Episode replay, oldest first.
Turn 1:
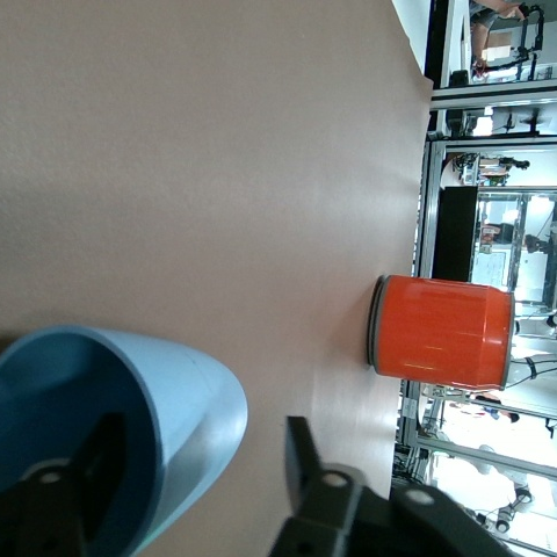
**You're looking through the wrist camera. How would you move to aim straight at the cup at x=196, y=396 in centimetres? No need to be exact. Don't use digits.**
Left by zero centimetres / up by two centimetres

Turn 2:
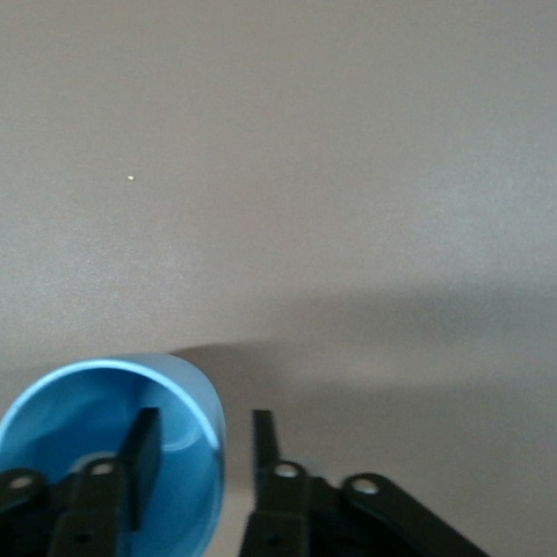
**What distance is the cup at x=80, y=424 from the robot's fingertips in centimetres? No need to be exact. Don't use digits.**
Six centimetres

